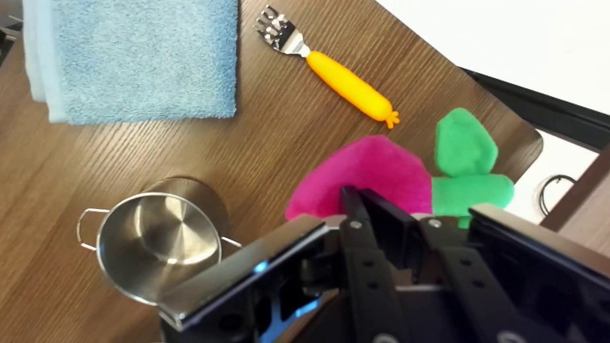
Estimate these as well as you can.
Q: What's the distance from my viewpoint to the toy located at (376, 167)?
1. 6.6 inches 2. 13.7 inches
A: 1
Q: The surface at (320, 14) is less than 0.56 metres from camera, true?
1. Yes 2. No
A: 1
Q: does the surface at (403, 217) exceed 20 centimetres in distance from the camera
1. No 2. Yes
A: 1
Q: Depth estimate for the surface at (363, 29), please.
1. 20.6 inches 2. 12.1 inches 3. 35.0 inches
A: 2
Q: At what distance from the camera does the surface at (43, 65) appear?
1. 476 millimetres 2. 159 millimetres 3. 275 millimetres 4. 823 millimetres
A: 3
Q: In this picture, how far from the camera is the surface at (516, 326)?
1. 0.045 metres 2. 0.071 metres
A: 2
